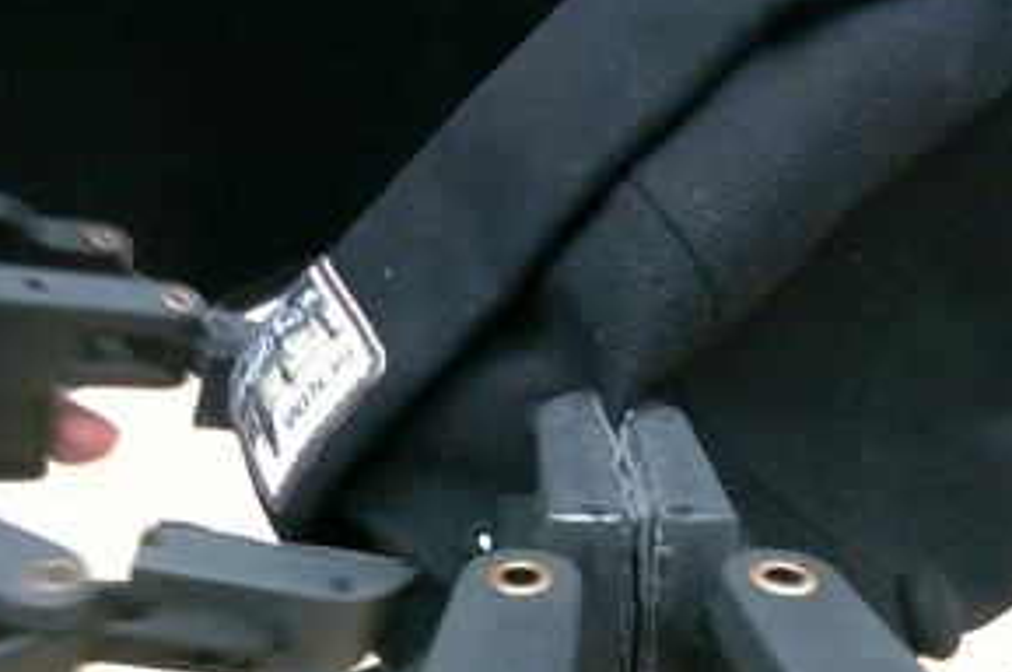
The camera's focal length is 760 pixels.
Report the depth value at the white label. 0.139 metres
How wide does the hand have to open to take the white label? 0.035 metres
